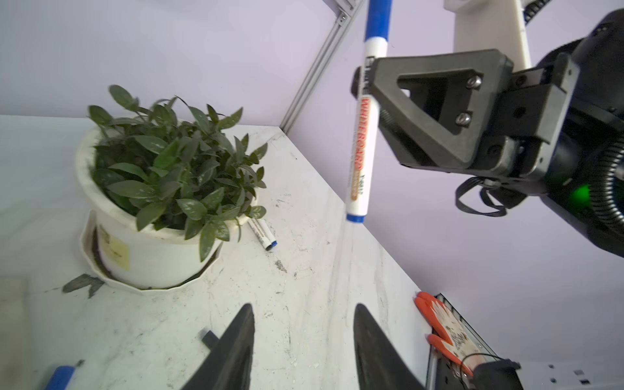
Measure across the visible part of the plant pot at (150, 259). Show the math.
True size ≈ 15.8 cm
Edge pixels: (75, 171), (181, 283)
Size in pixels = √((181 − 75)² + (283 − 171)²) = 154 px
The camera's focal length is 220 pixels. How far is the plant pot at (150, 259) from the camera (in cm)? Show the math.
Depth = focal length × true size ÷ size in pixels = 220 × 15.8 ÷ 154 = 22.6 cm
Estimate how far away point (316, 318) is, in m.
0.371
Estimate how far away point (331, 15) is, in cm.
60.7
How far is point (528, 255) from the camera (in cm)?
52.8
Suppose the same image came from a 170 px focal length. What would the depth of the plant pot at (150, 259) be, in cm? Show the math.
Depth = focal length × true size ÷ size in pixels = 170 × 15.8 ÷ 154 = 17.4 cm
